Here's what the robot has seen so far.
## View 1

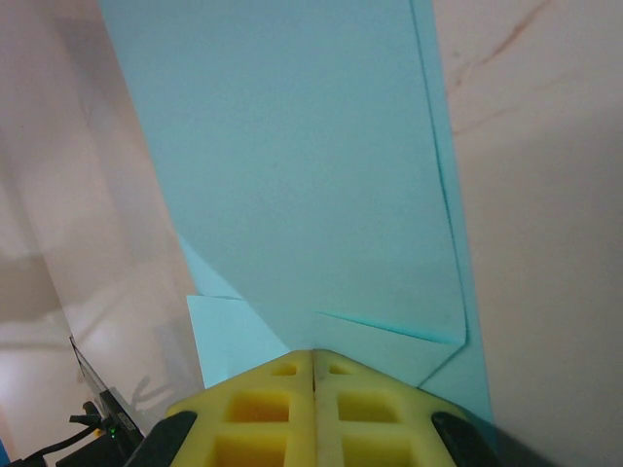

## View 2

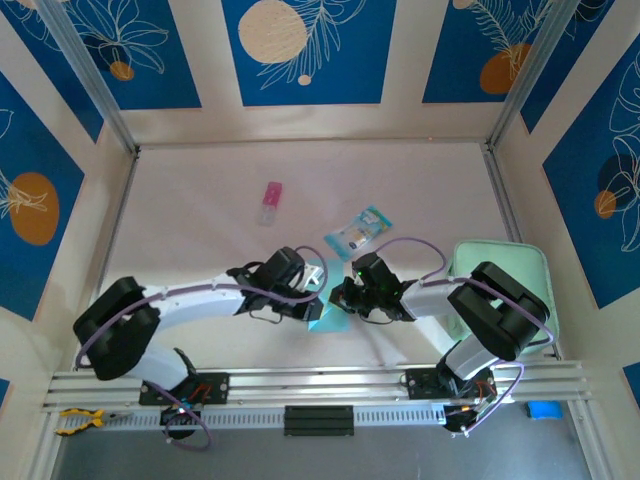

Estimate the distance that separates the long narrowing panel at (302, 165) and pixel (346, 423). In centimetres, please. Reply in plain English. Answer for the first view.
I'd say 4.7 cm.
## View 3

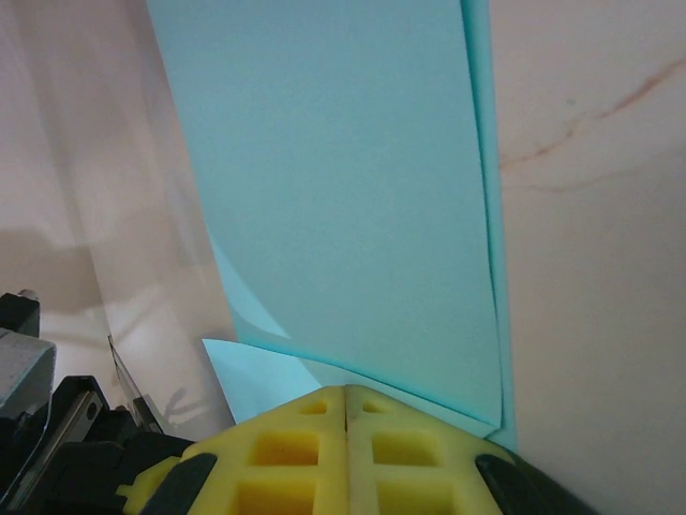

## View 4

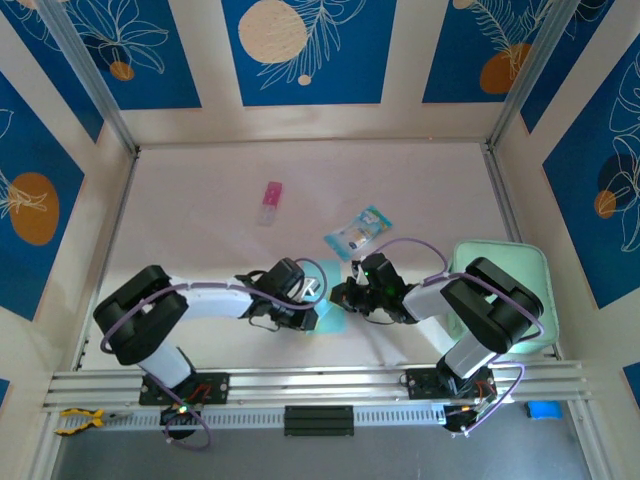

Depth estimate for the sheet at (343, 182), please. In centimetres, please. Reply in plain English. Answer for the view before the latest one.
7.8 cm or so.
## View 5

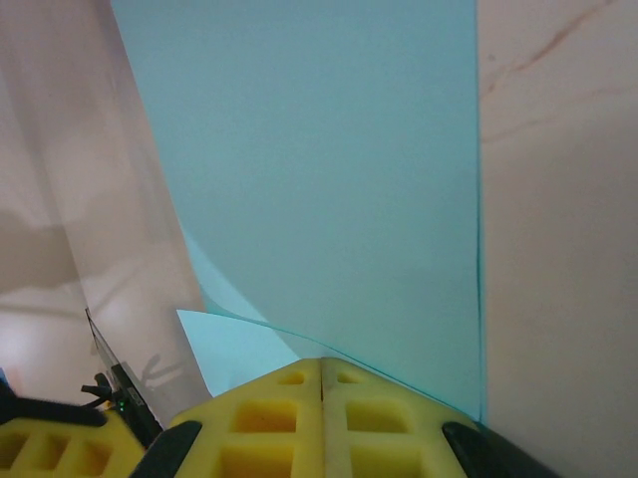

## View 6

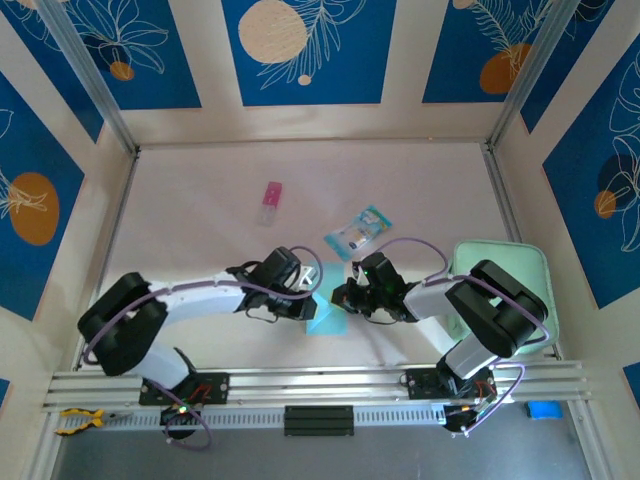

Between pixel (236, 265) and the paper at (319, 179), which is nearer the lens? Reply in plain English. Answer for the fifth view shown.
The paper at (319, 179), it seems.
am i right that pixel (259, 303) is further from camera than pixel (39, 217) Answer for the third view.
nope
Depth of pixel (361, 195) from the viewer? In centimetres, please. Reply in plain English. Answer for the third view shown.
7.5 cm, roughly.
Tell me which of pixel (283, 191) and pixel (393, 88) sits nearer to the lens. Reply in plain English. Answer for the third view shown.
That would be pixel (393, 88).
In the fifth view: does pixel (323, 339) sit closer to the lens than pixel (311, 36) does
nope
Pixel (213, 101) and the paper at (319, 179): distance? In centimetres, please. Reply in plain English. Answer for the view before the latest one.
About 3.6 cm apart.
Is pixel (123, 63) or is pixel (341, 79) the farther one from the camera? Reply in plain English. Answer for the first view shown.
Pixel (123, 63), by depth.
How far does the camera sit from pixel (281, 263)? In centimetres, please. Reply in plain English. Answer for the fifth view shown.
The camera is 9.3 cm from pixel (281, 263).
